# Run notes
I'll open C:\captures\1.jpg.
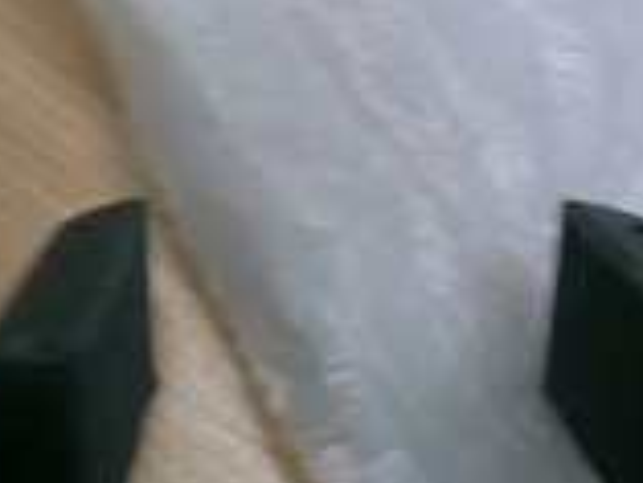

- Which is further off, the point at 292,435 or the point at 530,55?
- the point at 530,55
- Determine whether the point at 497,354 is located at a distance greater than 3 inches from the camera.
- yep
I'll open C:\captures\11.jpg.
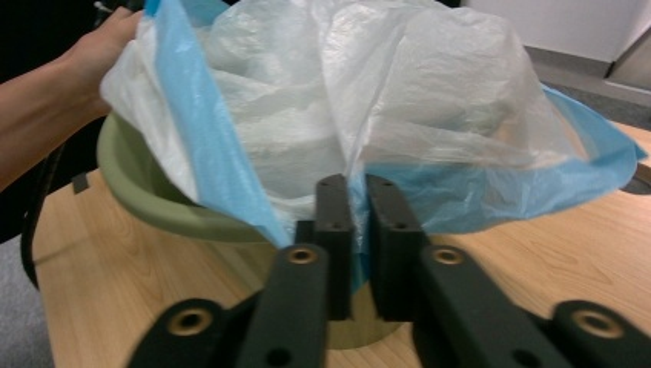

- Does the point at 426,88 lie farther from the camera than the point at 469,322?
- yep
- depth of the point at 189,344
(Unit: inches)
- 2.0 inches
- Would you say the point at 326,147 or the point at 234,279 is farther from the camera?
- the point at 234,279
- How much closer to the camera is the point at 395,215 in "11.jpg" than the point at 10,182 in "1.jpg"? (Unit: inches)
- 1.5 inches
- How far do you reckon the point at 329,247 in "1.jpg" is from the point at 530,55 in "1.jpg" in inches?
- 1.7 inches
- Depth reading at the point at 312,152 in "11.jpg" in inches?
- 4.7 inches
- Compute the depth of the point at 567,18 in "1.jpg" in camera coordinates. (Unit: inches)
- 5.4 inches
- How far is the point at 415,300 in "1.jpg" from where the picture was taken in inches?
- 4.5 inches
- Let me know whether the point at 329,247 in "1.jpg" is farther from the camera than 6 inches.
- nope
